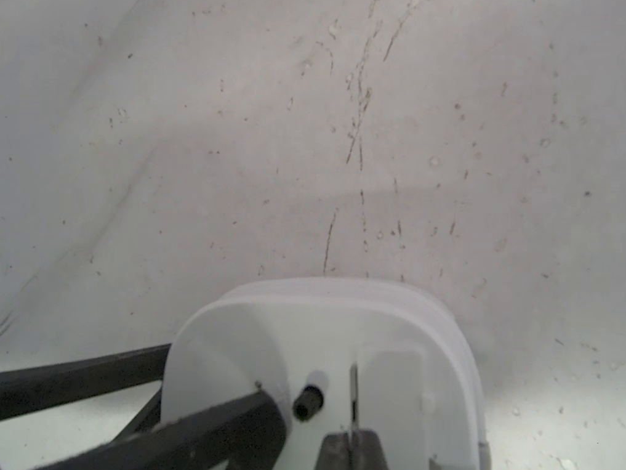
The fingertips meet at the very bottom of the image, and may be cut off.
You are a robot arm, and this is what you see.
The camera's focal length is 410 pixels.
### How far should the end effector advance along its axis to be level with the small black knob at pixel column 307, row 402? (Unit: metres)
0.01 metres.

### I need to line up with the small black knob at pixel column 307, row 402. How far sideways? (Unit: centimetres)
1 centimetre to the left.

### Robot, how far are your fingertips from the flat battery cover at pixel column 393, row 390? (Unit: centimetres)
2 centimetres.

